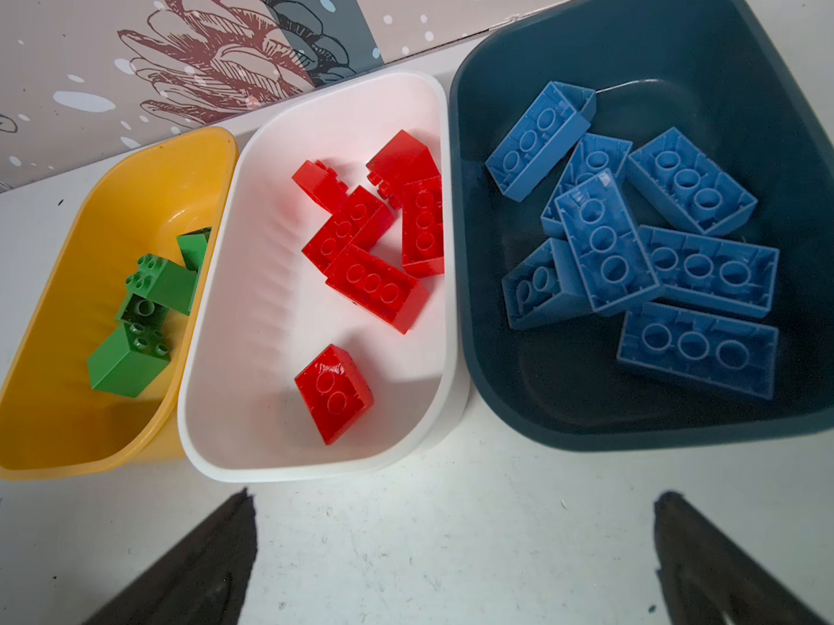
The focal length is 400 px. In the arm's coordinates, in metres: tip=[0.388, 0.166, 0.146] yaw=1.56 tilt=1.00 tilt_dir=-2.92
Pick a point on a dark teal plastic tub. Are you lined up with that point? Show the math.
Dark teal plastic tub: pixel (666, 42)
Spot straight below the gripper: (539, 510)
Offset right in the picture: about 0.113 m
Offset up in the picture: about 0.245 m
Picture right, in the arm's axes = (cos(yaw), sin(yaw)) = (cos(1.56), sin(1.56)) = (0.011, 1.000)
Picture up, in the arm's axes = (-sin(yaw), cos(yaw)) = (-1.000, 0.011)
Move = offset right * picture right + offset up * picture up = 0.113 * (0.011, 1.000) + 0.245 * (-1.000, 0.011) = (-0.244, 0.116) m
New position = tip + move = (0.388, 0.166) + (-0.244, 0.116) = (0.144, 0.282) m
Distance to move = sqrt((-0.244)^2 + 0.116^2) = 0.270 m
Lined up (within 0.02 m)? 0.270 >= 0.02, so no
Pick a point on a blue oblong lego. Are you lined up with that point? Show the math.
Blue oblong lego: pixel (554, 121)
Spot straight below the gripper: (539, 510)
Offset right in the picture: about 0.039 m
Offset up in the picture: about 0.197 m
Picture right, in the arm's axes = (cos(yaw), sin(yaw)) = (cos(1.56), sin(1.56)) = (0.011, 1.000)
Picture up, in the arm's axes = (-sin(yaw), cos(yaw)) = (-1.000, 0.011)
Move = offset right * picture right + offset up * picture up = 0.039 * (0.011, 1.000) + 0.197 * (-1.000, 0.011) = (-0.197, 0.041) m
New position = tip + move = (0.388, 0.166) + (-0.197, 0.041) = (0.191, 0.207) m
Distance to move = sqrt((-0.197)^2 + 0.041^2) = 0.201 m
Lined up (within 0.02 m)? 0.201 >= 0.02, so no
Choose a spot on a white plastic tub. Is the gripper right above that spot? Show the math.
White plastic tub: pixel (272, 314)
Spot straight below the gripper: (539, 510)
Offset right in the picture: about -0.175 m
Offset up in the picture: about 0.119 m
Picture right, in the arm's axes = (cos(yaw), sin(yaw)) = (cos(1.56), sin(1.56)) = (0.011, 1.000)
Picture up, in the arm's axes = (-sin(yaw), cos(yaw)) = (-1.000, 0.011)
Move = offset right * picture right + offset up * picture up = -0.175 * (0.011, 1.000) + 0.119 * (-1.000, 0.011) = (-0.121, -0.174) m
New position = tip + move = (0.388, 0.166) + (-0.121, -0.174) = (0.267, -0.008) m
Distance to move = sqrt((-0.121)^2 + (-0.174)^2) = 0.212 m
Lined up (within 0.02 m)? 0.212 >= 0.02, so no
